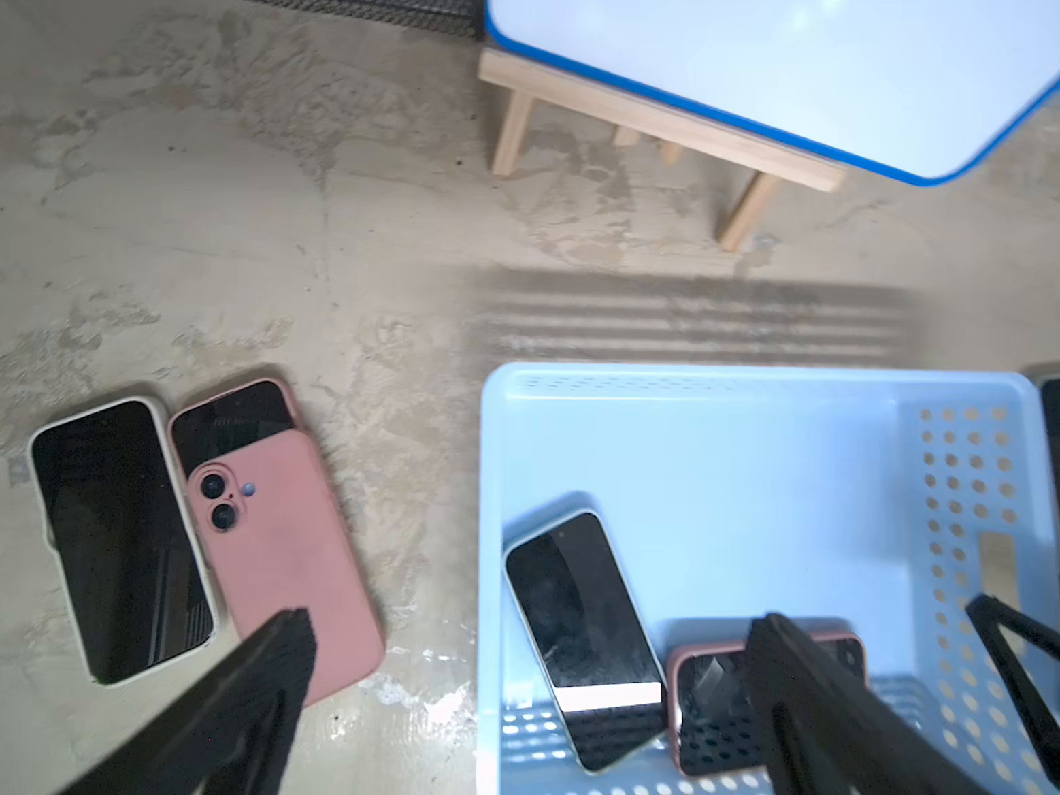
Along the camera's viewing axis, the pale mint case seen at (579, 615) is 29.6 centimeters out.
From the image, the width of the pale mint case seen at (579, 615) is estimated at 6.9 centimeters.
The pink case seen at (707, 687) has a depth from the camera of 30.2 centimeters.
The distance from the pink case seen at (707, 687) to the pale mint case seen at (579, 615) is 9.8 centimeters.
